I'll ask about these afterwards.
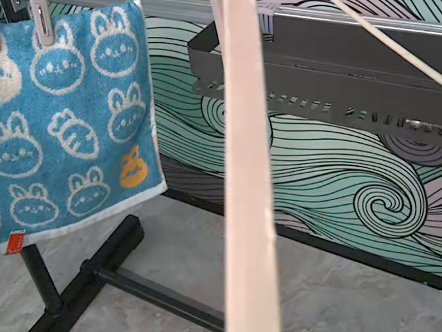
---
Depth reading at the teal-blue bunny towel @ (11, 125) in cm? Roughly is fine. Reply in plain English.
44 centimetres, roughly.
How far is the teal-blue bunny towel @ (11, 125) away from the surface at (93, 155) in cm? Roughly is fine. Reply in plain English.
9 centimetres or so.
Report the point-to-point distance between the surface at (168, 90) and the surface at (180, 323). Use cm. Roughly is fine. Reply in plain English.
37 centimetres or so.
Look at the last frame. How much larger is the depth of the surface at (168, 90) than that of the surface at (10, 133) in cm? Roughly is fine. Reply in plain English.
Close to 37 centimetres.
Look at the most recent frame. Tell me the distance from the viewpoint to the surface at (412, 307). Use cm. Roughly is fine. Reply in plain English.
Depth: 69 centimetres.
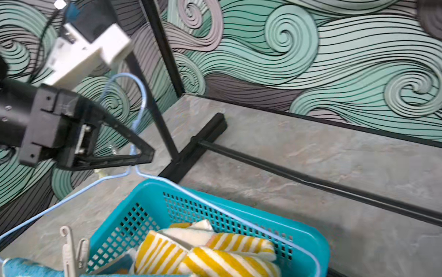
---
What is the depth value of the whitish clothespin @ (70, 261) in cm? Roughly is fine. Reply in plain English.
Somewhere near 25 centimetres.
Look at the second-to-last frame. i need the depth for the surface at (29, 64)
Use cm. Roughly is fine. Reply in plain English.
Looks like 42 centimetres.
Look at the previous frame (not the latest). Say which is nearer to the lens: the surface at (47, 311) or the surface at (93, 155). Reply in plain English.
The surface at (93, 155) is nearer the lens.
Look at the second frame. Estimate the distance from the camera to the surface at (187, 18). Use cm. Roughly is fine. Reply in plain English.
The camera is 80 centimetres from the surface at (187, 18).
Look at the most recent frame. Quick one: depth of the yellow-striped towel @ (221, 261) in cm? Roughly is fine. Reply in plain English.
It's roughly 28 centimetres from the lens.
